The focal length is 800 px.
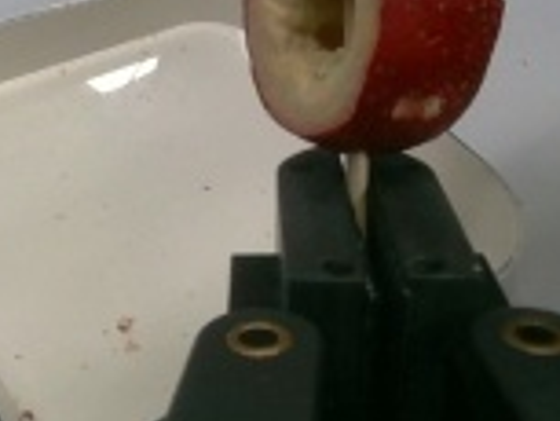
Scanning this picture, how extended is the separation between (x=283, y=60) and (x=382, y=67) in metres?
0.014

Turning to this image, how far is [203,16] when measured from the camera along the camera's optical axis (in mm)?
280

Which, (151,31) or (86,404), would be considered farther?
(151,31)

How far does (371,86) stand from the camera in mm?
80

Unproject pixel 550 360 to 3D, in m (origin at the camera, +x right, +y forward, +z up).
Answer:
(0.023, 0.068, -0.012)

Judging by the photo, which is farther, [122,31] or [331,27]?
[122,31]

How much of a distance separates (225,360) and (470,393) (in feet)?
0.072

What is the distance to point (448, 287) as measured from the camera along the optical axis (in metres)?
0.076

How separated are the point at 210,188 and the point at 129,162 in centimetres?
2.5

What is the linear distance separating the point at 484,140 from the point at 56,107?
142 millimetres

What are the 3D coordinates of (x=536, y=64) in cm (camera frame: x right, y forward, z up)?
(9.9, 30.8, 5.7)

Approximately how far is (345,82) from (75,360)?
0.419 feet

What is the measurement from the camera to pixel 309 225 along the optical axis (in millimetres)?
87

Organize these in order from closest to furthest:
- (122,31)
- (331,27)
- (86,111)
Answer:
(331,27), (86,111), (122,31)

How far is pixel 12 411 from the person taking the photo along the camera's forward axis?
17.4 cm

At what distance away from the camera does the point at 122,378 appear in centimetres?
18.7

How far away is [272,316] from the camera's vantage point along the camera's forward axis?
0.075m

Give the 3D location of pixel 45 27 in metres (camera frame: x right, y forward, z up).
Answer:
(-0.074, 0.246, 0.058)

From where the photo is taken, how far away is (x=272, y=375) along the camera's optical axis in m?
0.067

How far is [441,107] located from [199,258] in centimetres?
13.7

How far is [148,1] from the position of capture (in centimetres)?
26.6

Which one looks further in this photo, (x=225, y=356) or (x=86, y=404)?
(x=86, y=404)

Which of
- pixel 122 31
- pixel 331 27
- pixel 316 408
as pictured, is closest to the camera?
pixel 316 408
